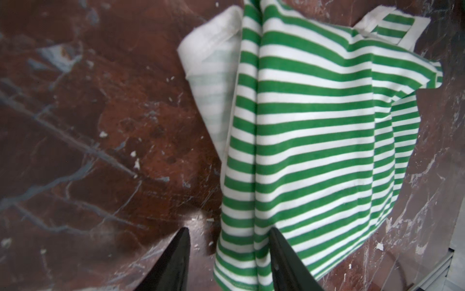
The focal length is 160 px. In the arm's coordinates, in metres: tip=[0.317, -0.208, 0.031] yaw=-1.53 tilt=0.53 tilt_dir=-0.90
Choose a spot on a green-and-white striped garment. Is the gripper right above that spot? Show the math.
Green-and-white striped garment: at (314, 126)
Spot straight below the gripper: (230, 239)
Gap right in the picture ≈ 0.051 m
Gap up in the picture ≈ 0.060 m
Picture right, in the arm's axes = (cos(yaw), sin(yaw)) = (cos(-1.53), sin(-1.53)) = (0.041, -0.999)
Picture up, in the arm's axes = (-sin(yaw), cos(yaw)) = (0.999, 0.041)
Move = gap right × picture right + gap up × picture up = 0.051 × (0.041, -0.999) + 0.060 × (0.999, 0.041) = (0.062, -0.048) m
New position = tip + move = (0.317, -0.208) + (0.062, -0.048) = (0.379, -0.256) m
Distance to move = √(0.062² + (-0.048)²) = 0.078 m
Lined up (within 0.02 m)? 0.078 ≥ 0.02, so no
